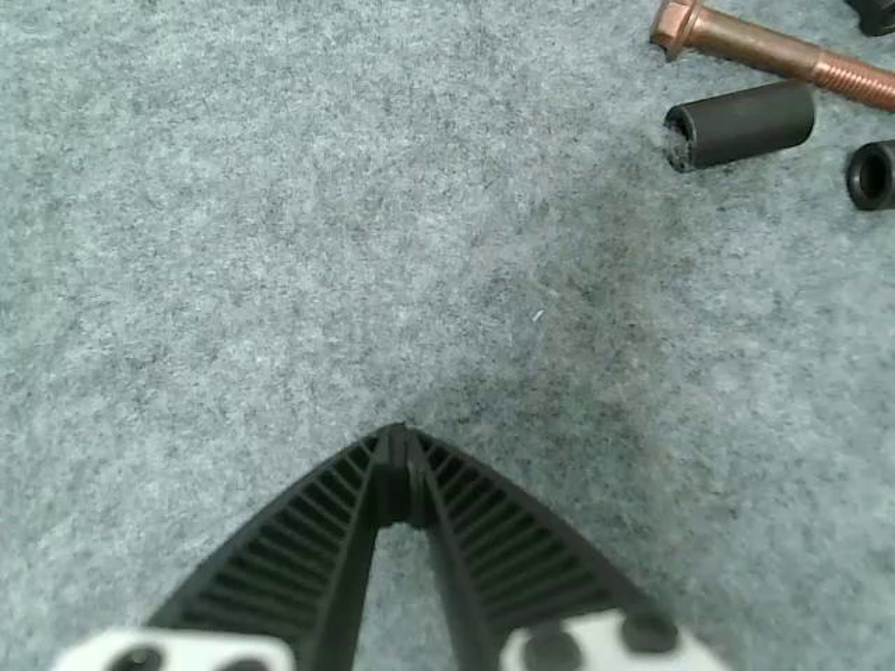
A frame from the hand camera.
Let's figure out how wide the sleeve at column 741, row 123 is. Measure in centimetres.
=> about 1.7 centimetres
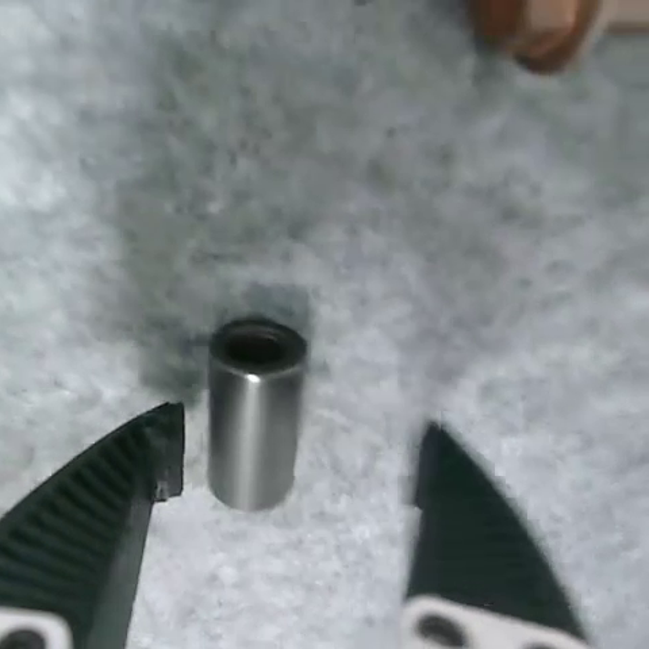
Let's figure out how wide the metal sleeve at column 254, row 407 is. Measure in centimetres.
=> about 1.7 centimetres
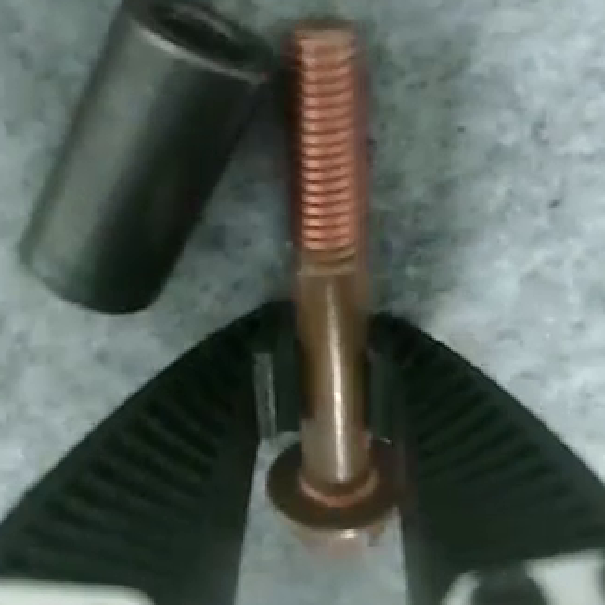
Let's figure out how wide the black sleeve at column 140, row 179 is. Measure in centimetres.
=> about 2.0 centimetres
